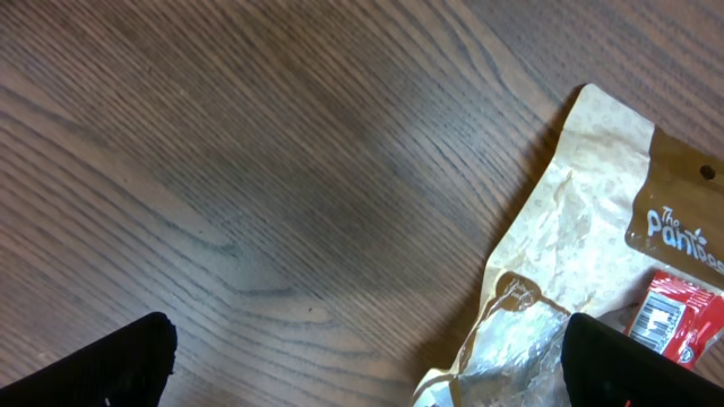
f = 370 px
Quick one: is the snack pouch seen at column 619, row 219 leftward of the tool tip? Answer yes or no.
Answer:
no
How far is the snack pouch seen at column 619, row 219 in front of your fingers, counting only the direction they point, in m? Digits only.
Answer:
0.08
